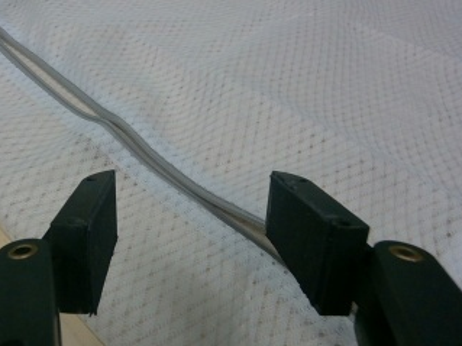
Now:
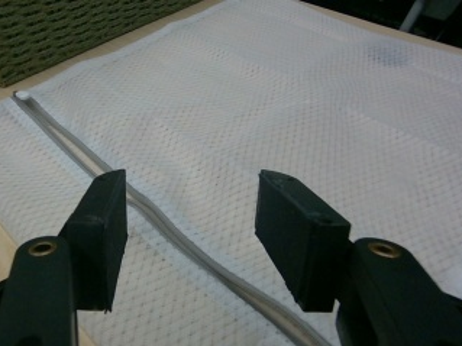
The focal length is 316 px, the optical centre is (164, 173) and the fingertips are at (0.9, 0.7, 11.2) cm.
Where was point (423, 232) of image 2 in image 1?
[445, 152]
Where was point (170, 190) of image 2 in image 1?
[145, 107]
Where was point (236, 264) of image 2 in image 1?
[225, 187]
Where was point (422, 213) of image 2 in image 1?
[444, 133]
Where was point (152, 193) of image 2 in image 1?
[123, 110]
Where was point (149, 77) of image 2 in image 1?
out of view
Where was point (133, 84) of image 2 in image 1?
out of view
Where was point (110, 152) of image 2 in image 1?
[75, 67]
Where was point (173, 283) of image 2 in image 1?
[146, 209]
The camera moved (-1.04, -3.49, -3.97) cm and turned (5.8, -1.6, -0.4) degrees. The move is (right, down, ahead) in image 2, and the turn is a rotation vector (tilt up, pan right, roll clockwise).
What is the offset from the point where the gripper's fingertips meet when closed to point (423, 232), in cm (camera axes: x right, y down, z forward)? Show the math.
In image 1: (445, 152)
Lens distortion: small
Corrected for the turn = (445, 152) rotated by (-5.8, 1.6, 0.4) degrees = (461, 186)
Parallax in y = 186 − 232 = -46 px
Pixels from centre = 186 − 173 = 13 px
Depth = (focal length × move down − pixels from centre × move ahead) / parallax = (316 × (-3.49) − 13 × (-3.97)) / (-46) = (-1102.84 − (-51.61)) / (-46) = -1051.23 / (-46) = 22.9 cm
Right of the camera ≈ 19.0 cm
Down from the camera ≈ 4.3 cm
From the fingertips = (right, down, depth) − fingertips = (19.0, 4.3, 22.9) − (0.9, 0.7, 11.2) = (18.1, 3.6, 11.7) cm
Is that point where the fingertips would close? no
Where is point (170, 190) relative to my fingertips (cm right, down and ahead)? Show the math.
In image 1: (145, 107)
Lens distortion: small
Corrected for the turn = (145, 107) rotated by (-5.8, 1.6, 0.4) degrees = (154, 140)
Parallax in y = 140 − 190 = -50 px
Pixels from centre = 140 − 173 = -33 px
Depth = (focal length × move down − pixels from centre × move ahead) / parallax = (316 × (-3.49) − (-33) × (-3.97)) / (-50) = (-1102.84 − 131.01) / (-50) = -1233.85 / (-50) = 24.7 cm
Right of the camera = (x − centre x) × depth / focal length = (170 − 164) × 24.7 / 316 = 0.5 cm
Down from the camera = (y − centre y) × depth / focal length = (190 − 173) × 24.7 / 316 = 1.3 cm
From the fingertips = (right, down, depth) − fingertips = (0.5, 1.3, 24.7) − (0.9, 0.7, 11.2) = (-0.4, 0.6, 13.5) cm
Is that point where the fingertips would close? no
